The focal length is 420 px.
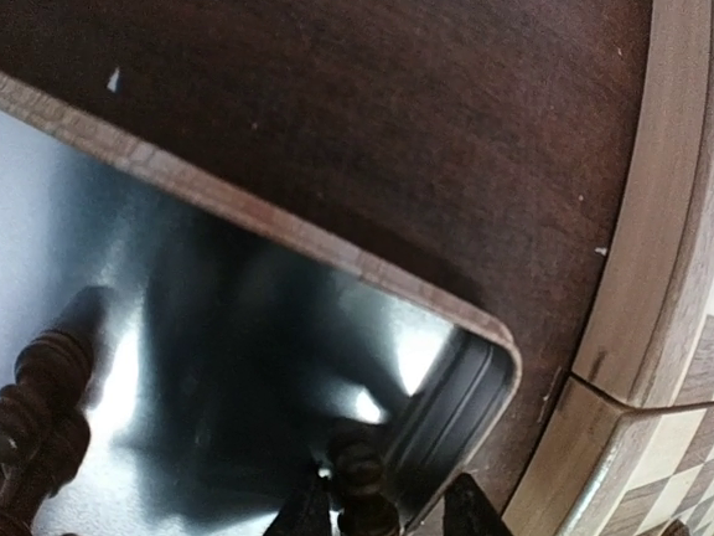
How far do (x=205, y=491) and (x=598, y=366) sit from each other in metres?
0.106

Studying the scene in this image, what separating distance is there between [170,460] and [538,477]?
10.2 cm

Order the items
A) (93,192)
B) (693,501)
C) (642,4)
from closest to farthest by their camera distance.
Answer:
(93,192), (642,4), (693,501)

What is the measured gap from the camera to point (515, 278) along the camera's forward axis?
94 mm

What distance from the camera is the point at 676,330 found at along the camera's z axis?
0.265 ft

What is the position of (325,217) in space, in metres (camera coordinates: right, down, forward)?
(-0.006, -0.010, 0.079)

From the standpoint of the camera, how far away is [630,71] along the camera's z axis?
0.294ft

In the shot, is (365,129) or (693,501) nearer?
(365,129)

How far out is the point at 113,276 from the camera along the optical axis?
0.228ft

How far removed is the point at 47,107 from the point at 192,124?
0.028 m

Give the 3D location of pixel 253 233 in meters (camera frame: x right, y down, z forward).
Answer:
(-0.019, -0.006, 0.074)

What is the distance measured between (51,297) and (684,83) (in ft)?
0.506

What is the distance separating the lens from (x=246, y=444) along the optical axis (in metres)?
0.087

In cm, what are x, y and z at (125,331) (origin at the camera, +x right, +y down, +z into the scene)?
(-4.5, 1.2, 7.3)

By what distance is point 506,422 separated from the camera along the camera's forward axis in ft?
0.348

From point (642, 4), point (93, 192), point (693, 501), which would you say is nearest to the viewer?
point (93, 192)

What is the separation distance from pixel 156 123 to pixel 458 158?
6.0 centimetres

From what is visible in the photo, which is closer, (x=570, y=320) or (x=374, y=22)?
(x=374, y=22)

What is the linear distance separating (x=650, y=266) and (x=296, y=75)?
0.302 ft

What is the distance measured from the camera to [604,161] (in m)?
0.094

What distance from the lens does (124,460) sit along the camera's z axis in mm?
79

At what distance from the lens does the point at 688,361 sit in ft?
0.284
